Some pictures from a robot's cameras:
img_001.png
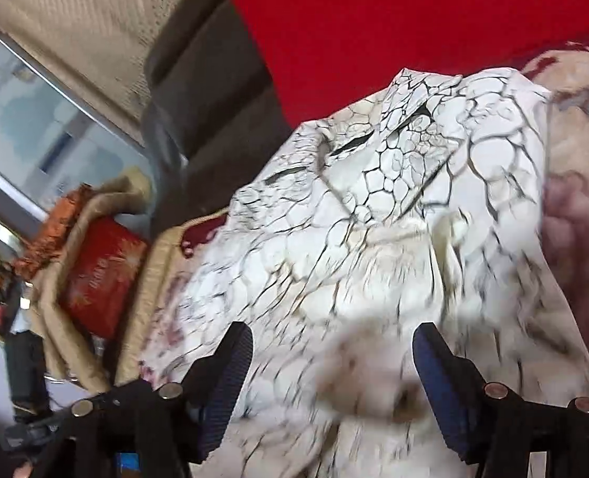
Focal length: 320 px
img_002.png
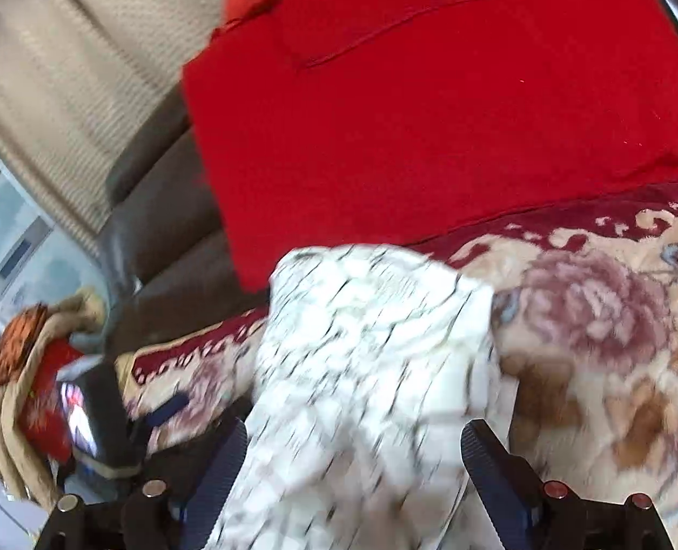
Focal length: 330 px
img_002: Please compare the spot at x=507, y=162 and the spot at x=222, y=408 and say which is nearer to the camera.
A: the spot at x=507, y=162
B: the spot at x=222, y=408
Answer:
A: the spot at x=507, y=162
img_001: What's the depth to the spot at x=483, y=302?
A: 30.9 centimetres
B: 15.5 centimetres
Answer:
B: 15.5 centimetres
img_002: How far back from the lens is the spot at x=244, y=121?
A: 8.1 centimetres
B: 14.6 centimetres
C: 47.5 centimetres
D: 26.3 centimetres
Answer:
C: 47.5 centimetres
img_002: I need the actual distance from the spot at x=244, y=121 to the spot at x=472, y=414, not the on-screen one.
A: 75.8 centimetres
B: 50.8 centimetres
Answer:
B: 50.8 centimetres
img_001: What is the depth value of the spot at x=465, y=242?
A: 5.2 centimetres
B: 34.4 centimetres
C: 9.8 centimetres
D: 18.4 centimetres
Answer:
D: 18.4 centimetres
